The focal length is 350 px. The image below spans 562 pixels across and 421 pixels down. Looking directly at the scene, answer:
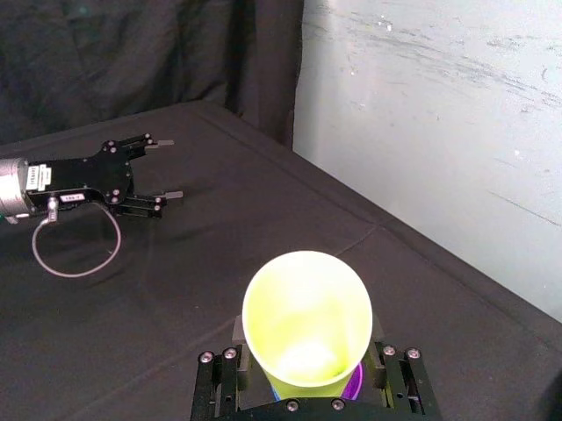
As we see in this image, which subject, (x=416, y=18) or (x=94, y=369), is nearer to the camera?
(x=94, y=369)

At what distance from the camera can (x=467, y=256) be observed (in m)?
0.739

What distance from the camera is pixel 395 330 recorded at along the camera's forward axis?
1.199 feet

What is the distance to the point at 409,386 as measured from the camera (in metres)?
0.143

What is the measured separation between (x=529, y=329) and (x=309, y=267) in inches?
13.15

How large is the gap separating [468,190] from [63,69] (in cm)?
81.8

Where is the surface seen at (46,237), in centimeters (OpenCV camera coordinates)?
(-32.2, 2.9, 46.5)

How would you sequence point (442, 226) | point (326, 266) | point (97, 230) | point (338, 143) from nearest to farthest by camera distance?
point (326, 266) < point (97, 230) < point (442, 226) < point (338, 143)

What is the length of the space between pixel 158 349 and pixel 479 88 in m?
0.637

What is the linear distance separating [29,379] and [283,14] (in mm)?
756

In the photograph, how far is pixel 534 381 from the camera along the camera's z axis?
1.069 ft

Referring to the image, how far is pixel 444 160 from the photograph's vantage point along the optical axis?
70.2 cm

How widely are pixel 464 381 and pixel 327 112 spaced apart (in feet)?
2.503

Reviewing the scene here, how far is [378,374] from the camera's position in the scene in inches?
5.89

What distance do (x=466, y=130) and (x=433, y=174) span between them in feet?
0.395

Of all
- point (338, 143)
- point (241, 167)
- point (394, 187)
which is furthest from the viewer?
point (338, 143)

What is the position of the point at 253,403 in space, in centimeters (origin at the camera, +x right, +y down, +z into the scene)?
(-2.8, 16.8, 30.7)

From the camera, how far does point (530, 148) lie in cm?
56.3

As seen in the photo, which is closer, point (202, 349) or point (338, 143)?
point (202, 349)

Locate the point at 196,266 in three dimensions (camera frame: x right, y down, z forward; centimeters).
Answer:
(-11.0, 6.3, 43.1)

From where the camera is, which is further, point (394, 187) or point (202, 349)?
point (394, 187)

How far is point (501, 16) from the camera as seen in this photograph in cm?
53.0

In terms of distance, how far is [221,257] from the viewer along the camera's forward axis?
44.4 centimetres
